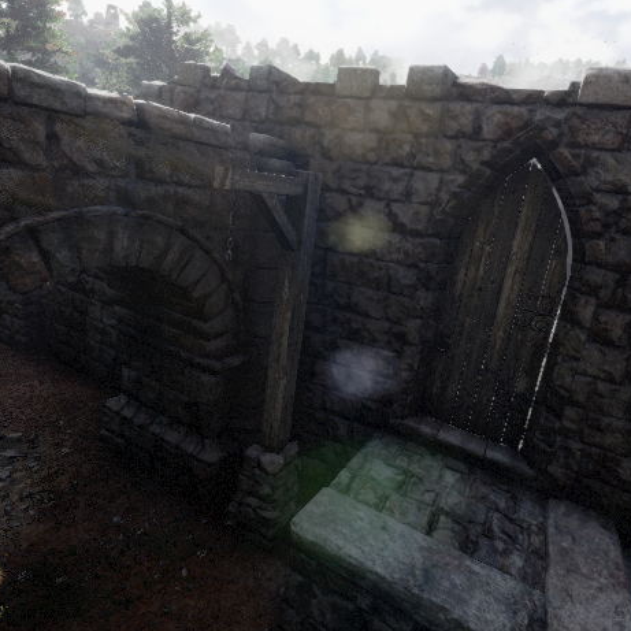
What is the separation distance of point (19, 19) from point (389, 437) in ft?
55.0

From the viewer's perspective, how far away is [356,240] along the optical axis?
237 inches

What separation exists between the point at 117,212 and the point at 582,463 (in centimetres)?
585

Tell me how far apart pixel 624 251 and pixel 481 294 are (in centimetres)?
172

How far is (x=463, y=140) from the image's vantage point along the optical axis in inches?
196

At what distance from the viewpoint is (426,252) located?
5.54 m

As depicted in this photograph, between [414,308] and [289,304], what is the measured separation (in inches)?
66.7

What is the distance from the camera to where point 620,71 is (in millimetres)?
3992

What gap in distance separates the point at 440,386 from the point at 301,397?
217cm

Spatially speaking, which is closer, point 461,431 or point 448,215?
point 448,215

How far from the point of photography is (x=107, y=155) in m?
4.22

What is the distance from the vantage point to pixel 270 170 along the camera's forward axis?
5775 millimetres

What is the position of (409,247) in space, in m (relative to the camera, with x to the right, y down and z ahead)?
(1.26, -0.91, 5.65)

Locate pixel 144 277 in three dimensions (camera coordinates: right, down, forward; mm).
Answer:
(-2154, -507, 5845)

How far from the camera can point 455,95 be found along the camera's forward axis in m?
4.93

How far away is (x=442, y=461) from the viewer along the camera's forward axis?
5863mm

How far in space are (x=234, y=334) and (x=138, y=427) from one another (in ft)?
7.42

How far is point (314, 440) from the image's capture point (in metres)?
7.09

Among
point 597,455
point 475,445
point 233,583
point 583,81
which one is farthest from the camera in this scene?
point 475,445

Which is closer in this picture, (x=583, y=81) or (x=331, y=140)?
(x=583, y=81)

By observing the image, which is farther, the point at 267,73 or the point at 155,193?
the point at 267,73

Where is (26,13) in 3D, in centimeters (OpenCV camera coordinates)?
(-866, -918, 1379)

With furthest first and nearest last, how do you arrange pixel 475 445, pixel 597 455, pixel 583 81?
pixel 475 445 > pixel 597 455 > pixel 583 81
